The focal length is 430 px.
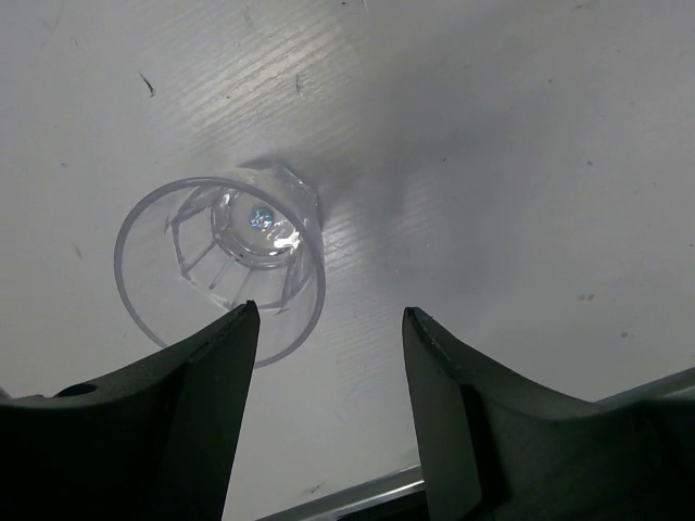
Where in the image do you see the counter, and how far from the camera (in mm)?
(489, 163), 237 mm

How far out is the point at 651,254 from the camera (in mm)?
255

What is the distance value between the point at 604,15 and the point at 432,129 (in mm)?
97

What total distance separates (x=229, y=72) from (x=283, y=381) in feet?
0.654

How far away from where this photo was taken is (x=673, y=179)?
9.34 inches

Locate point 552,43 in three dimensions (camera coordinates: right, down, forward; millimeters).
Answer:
(105, -111, 213)

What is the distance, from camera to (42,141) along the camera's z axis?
239mm

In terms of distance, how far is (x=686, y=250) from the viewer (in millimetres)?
253

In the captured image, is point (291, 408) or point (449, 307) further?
point (291, 408)

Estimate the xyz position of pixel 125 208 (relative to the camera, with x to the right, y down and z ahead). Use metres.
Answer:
(-0.132, -0.033, 0.254)

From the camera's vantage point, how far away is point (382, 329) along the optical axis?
0.918ft

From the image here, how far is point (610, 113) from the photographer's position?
0.225m

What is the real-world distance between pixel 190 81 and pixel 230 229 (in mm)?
84

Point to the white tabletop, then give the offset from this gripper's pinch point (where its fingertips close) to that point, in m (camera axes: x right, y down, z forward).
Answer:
[521, 163], offset (0.104, -0.074, 0.087)

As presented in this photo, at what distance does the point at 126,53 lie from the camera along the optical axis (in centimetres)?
22.0

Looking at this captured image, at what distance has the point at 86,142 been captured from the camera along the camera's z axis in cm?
23.9

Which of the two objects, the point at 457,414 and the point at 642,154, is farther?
the point at 642,154

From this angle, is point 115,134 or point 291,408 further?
point 291,408

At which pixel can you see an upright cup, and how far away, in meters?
(218,262), 0.265 meters

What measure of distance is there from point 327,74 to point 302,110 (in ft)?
0.074
